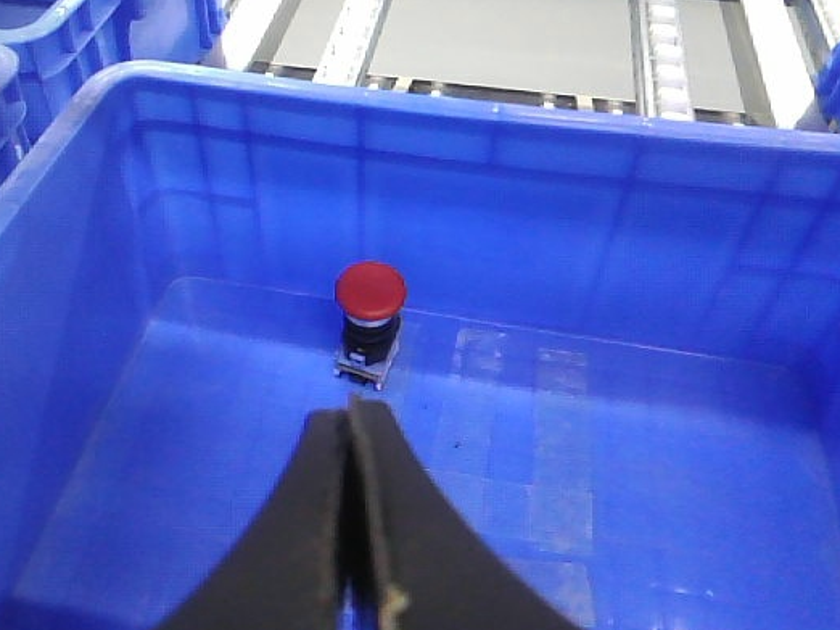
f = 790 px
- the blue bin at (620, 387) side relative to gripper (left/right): right
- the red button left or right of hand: right
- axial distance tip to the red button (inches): 11.6
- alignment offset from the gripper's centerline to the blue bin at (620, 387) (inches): right: 6.4, then down: 6.7
